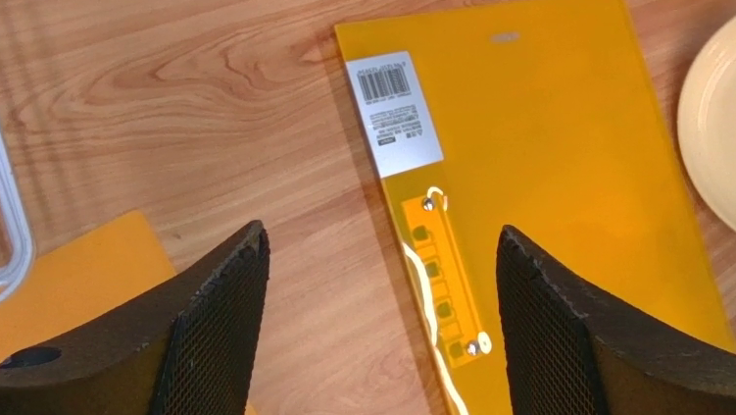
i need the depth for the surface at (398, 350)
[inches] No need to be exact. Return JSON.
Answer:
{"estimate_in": 15}
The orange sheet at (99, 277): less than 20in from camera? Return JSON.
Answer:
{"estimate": true}
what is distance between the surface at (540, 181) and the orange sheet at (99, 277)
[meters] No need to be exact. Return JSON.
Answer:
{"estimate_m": 0.27}
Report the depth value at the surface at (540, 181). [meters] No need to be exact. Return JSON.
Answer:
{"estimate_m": 0.42}
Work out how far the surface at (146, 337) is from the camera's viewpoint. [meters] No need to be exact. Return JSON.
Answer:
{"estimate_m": 0.08}
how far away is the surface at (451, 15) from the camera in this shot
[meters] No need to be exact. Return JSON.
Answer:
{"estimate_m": 0.41}
